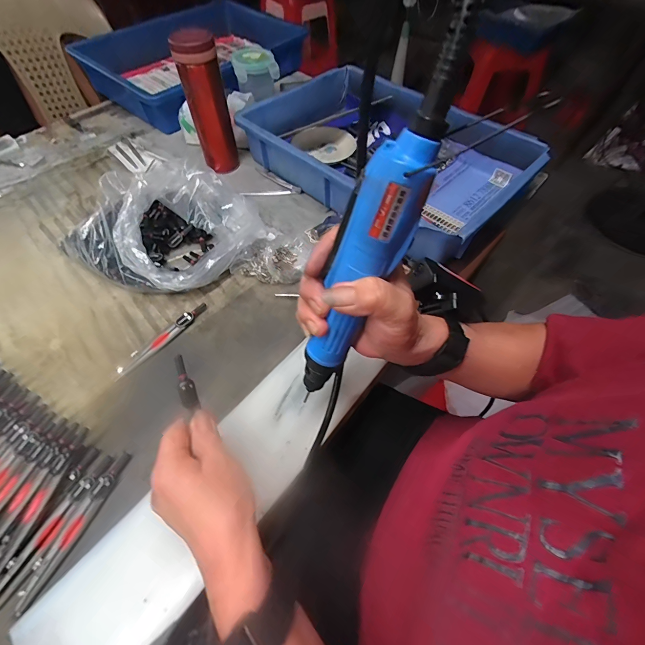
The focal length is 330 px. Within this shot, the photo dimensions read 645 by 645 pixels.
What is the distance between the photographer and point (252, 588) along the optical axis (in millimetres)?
192

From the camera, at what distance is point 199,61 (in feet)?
1.491

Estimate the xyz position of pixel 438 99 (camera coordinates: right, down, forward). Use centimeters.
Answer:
(5.3, -10.2, 15.0)

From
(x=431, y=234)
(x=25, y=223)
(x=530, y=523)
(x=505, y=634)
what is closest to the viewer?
(x=505, y=634)

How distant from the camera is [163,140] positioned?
25.36 inches

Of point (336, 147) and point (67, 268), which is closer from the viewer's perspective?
point (67, 268)

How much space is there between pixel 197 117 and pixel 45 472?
51.8 centimetres

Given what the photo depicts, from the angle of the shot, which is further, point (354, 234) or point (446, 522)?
point (446, 522)

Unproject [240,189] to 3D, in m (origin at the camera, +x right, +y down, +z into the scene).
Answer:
(-0.143, -0.230, 0.571)

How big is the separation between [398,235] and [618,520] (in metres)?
0.177

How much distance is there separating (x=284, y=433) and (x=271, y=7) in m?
2.420

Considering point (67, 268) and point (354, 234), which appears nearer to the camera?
point (354, 234)

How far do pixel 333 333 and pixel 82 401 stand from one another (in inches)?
12.07

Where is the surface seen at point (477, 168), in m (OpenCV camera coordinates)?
(0.281, -0.280, 0.598)

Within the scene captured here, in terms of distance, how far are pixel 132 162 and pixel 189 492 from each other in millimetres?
621

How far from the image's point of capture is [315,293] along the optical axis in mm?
220

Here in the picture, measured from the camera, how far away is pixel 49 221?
512mm

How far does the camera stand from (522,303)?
139.7cm

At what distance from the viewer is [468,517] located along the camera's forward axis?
226mm

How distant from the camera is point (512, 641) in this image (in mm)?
165

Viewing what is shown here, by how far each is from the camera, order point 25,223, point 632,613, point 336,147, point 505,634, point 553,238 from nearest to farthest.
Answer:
point 632,613 < point 505,634 < point 25,223 < point 336,147 < point 553,238

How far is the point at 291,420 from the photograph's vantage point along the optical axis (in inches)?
13.45
